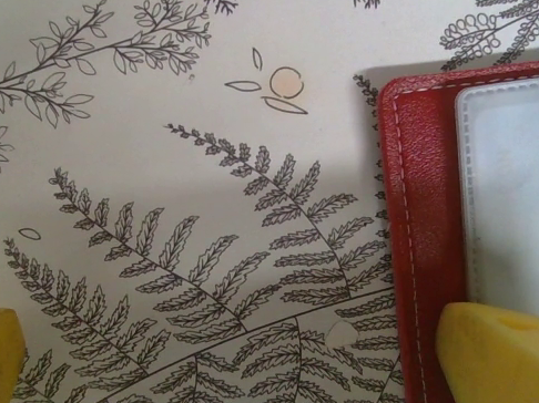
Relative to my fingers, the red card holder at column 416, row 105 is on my right.
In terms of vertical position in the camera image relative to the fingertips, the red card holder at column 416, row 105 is further up.
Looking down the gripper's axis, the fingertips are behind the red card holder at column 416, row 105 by 0.016 m.
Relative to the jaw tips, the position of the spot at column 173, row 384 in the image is lower.
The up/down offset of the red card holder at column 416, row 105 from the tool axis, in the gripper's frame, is 0.045 m up.
